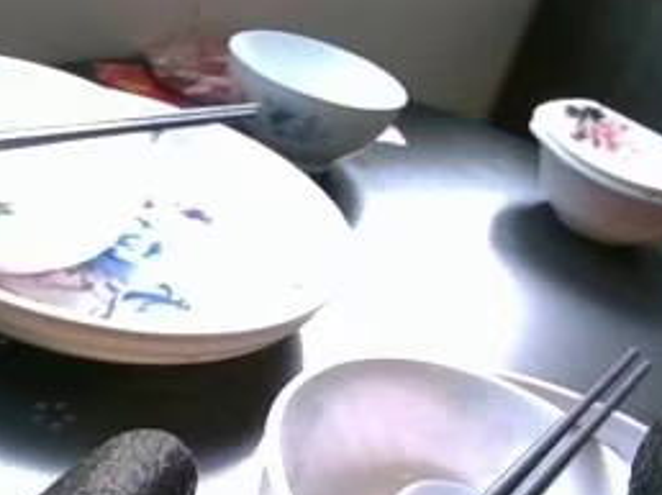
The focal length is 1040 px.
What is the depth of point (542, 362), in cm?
50.9
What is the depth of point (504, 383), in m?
0.367
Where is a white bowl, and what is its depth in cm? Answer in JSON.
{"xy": [327, 98], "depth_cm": 55.3}
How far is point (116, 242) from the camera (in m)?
0.438
